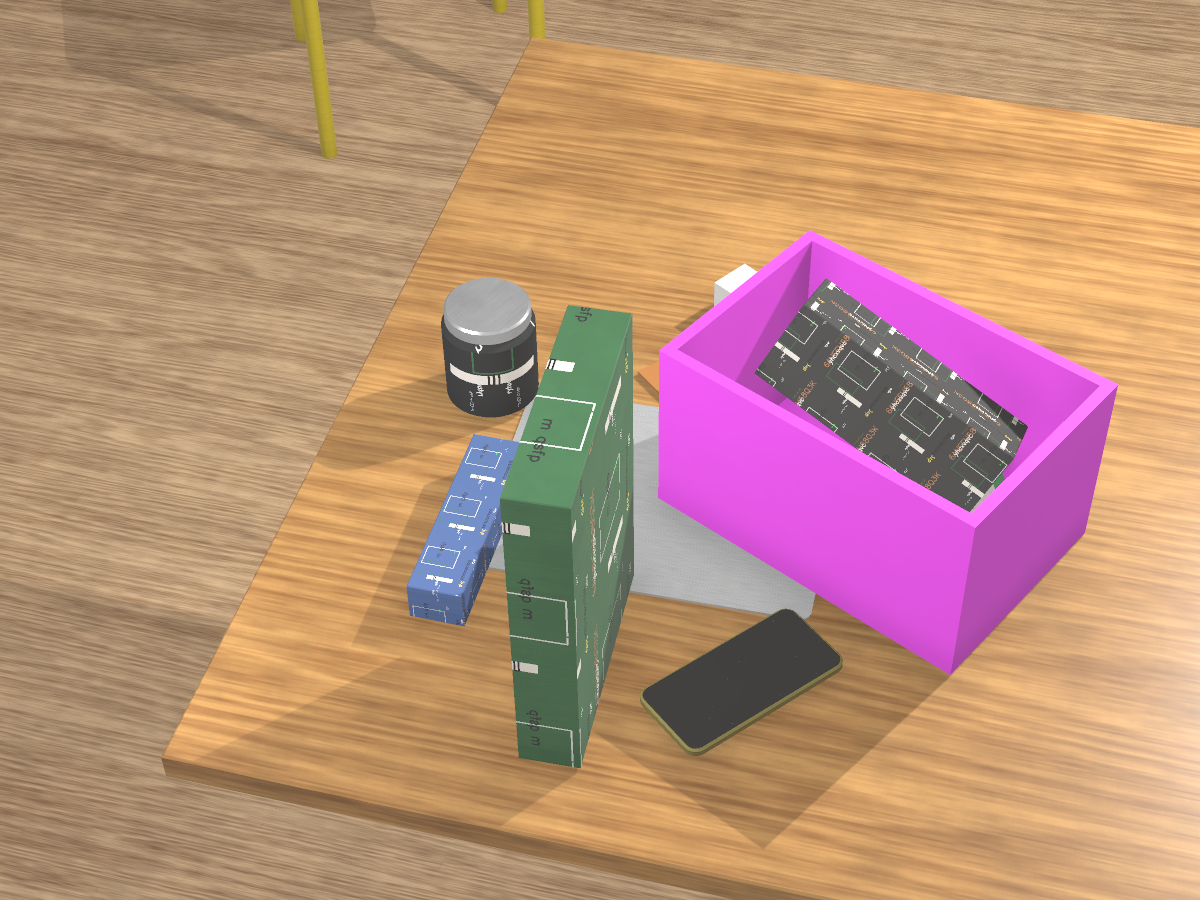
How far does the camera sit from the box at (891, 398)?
1.6 meters
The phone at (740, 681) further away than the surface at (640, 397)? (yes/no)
No
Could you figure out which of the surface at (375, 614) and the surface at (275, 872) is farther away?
The surface at (275, 872)
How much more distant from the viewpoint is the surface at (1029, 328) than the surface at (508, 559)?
0.5 meters
